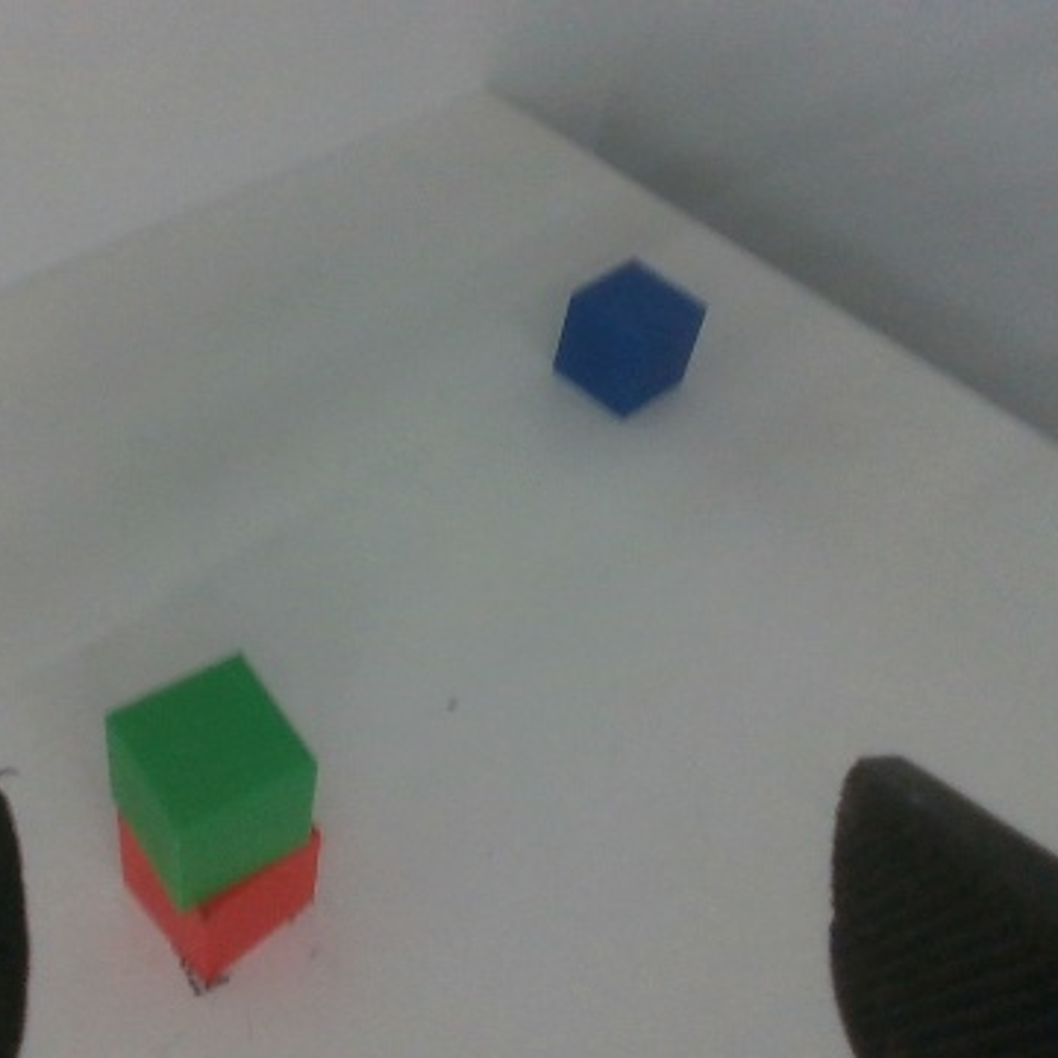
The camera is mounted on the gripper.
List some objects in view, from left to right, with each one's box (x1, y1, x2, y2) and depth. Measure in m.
- green cube: [106, 655, 317, 911]; 0.421 m
- red cube: [118, 817, 320, 987]; 0.459 m
- blue cube: [553, 259, 705, 417]; 0.655 m

